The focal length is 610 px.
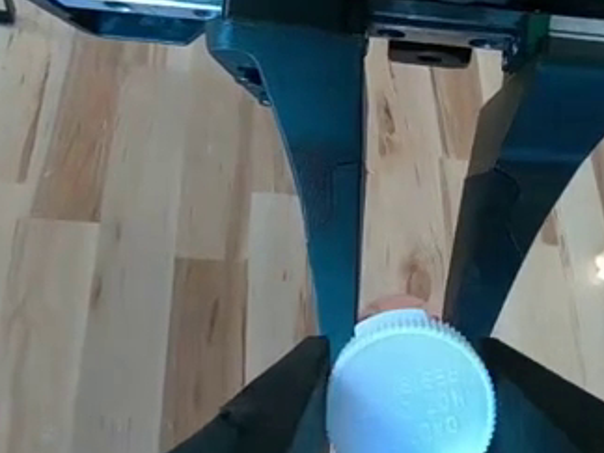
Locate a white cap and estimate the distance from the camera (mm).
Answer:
(409, 401), 88 mm

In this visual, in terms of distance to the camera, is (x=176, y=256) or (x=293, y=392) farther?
(x=176, y=256)

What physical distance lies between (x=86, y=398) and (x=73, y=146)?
0.502 feet

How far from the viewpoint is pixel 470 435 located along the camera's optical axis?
8.7 cm

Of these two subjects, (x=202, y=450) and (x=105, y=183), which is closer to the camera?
(x=202, y=450)

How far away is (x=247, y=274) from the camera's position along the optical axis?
1.200 ft

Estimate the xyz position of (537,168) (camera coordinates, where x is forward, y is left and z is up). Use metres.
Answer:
(0.131, -0.053, 0.013)

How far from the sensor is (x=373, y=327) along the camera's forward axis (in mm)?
93

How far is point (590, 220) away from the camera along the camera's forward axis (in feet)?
1.415

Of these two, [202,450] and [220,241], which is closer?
[202,450]

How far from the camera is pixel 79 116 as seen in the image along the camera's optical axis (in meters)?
0.392

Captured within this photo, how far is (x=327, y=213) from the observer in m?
0.125

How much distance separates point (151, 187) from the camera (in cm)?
38.0

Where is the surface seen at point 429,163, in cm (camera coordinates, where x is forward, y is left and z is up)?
(42.6, -9.1, 4.5)

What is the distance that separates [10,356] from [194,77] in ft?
0.689

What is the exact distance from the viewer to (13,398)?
0.315 meters

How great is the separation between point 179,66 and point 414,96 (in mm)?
168

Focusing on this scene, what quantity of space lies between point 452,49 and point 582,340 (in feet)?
1.015
